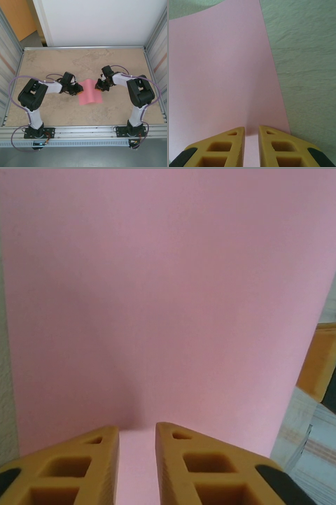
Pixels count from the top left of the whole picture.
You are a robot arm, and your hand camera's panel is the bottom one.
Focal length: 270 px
Going by the picture from the wrist, should the gripper shift up or shift down to point at the sheet at pixel (163, 294)? up
How far back from the lens is the sheet at pixel (163, 294)? Report lengths in inches. A rough figure will do. Number only. 3
